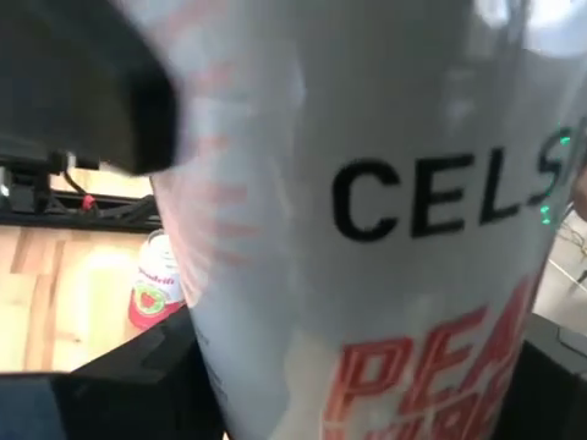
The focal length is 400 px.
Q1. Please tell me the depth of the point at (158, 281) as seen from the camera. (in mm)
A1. 451 millimetres.

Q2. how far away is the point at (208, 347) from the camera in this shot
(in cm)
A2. 6.6 centimetres.

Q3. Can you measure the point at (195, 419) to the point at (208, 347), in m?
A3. 0.015 metres.

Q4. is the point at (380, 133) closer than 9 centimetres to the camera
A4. Yes.

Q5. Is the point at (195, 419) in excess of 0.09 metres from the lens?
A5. No.

